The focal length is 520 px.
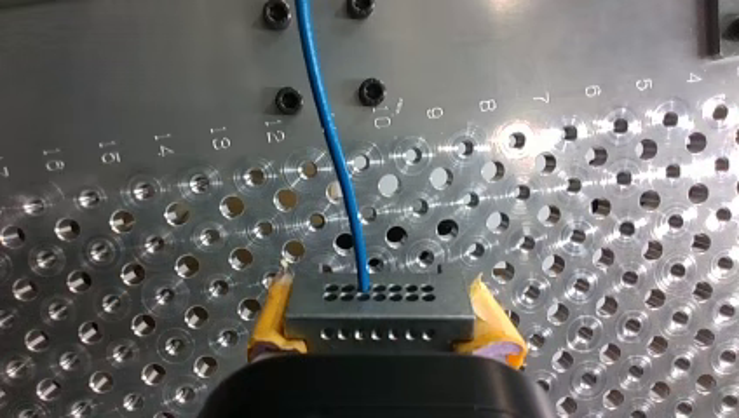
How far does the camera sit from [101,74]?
0.19m

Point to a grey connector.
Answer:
(380, 307)

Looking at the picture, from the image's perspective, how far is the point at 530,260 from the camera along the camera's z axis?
0.21 metres

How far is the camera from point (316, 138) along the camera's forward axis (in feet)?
0.64

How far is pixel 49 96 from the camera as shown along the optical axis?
18.7 cm

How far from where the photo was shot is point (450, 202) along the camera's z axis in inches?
7.95

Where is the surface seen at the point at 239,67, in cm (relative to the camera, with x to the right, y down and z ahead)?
(-4.8, -5.7, 19.0)

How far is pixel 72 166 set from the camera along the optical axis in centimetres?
19.1

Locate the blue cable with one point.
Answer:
(340, 166)

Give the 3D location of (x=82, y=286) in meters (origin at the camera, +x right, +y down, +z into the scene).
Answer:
(-0.109, 0.024, 0.199)

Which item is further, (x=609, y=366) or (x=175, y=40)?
(x=609, y=366)

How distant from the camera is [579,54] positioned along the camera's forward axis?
0.20 metres

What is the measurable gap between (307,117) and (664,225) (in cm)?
14.6

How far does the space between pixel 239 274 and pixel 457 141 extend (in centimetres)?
9.7

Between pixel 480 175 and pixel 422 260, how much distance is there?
0.04m

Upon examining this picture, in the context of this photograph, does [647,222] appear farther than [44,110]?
Yes

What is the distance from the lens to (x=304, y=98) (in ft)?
0.63

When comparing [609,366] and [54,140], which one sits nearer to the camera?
[54,140]

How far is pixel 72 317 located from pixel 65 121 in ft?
0.24
